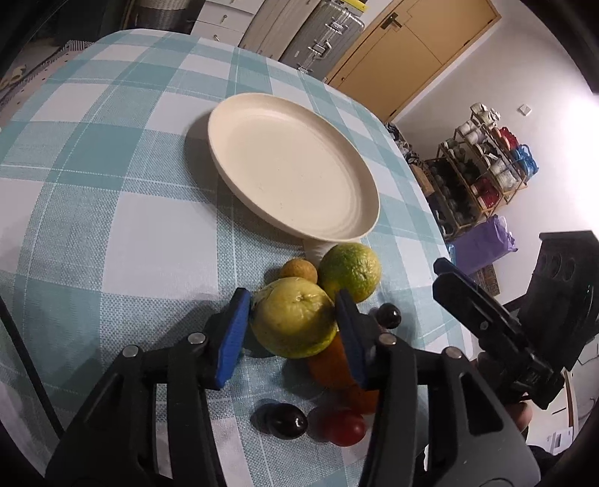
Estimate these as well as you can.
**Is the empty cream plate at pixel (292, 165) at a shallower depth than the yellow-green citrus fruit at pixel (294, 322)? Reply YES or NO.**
NO

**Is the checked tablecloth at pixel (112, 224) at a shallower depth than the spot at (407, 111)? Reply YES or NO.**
YES

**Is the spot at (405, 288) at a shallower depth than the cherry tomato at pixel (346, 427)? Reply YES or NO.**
NO

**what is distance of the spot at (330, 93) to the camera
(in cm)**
About 43 centimetres

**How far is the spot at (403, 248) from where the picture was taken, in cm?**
About 28 centimetres

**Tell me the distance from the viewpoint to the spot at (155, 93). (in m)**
About 0.18 metres

